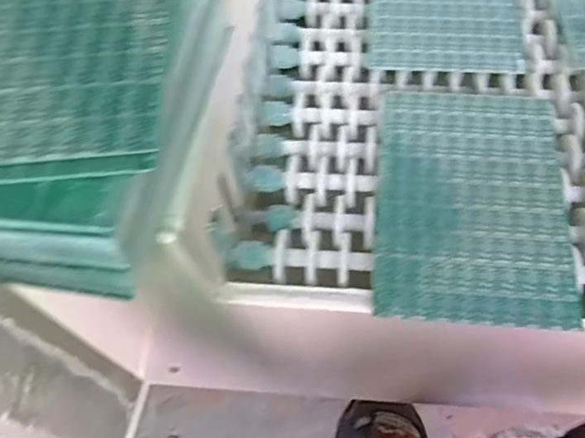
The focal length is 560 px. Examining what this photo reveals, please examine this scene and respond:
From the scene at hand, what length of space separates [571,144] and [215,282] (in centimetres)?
30.6

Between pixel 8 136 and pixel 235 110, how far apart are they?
17.8cm

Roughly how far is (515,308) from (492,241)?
5.1cm

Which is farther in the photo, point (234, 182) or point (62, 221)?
point (234, 182)

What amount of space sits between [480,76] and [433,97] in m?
0.065

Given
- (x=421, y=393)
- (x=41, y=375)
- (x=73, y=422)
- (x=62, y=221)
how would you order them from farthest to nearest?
(x=73, y=422), (x=41, y=375), (x=421, y=393), (x=62, y=221)

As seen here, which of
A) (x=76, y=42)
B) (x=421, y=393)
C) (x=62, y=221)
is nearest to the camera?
(x=62, y=221)

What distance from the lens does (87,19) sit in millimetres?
322

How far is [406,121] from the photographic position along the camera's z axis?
1.493 ft

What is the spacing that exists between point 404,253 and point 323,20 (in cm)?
27.3

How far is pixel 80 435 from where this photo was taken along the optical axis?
109.9 centimetres

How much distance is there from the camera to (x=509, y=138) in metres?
0.439

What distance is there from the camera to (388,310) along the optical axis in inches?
15.12

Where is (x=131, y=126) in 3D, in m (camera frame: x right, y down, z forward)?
(-0.078, -0.046, 0.280)

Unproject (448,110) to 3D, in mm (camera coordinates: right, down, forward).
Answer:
(132, -92, 457)

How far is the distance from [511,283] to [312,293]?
0.141 meters

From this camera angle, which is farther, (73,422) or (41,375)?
(73,422)

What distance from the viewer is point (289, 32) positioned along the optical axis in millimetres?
541

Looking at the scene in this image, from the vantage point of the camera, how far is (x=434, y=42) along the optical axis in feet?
1.633

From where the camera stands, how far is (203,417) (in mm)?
1286

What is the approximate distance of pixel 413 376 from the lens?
699 millimetres

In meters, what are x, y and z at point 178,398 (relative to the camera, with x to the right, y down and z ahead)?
(-0.243, 0.389, 1.290)

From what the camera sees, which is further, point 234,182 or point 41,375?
point 41,375
